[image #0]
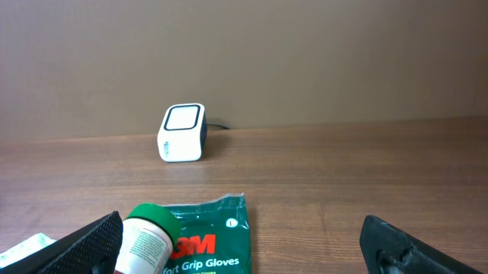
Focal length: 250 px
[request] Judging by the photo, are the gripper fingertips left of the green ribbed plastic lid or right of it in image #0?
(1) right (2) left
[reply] 1
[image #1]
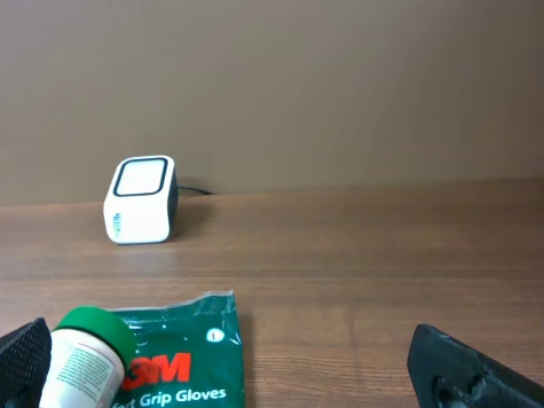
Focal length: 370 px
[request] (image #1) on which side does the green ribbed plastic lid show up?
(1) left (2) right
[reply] 1
